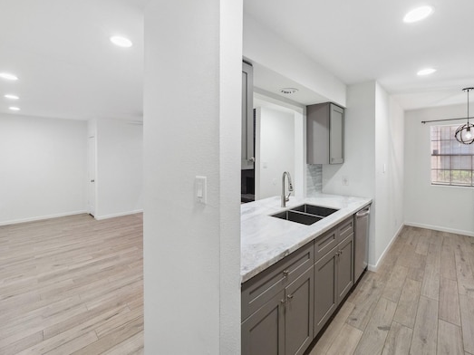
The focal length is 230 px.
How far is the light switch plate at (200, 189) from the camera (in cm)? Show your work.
Edges: (200, 175), (200, 202)
Physical size ≈ 12.0 cm
Size in pixels = 202 - 175 = 27 px
Distance from the camera = focal length × physical size / size in pixels = 230 × 12.0 / 27 = 102.2 cm
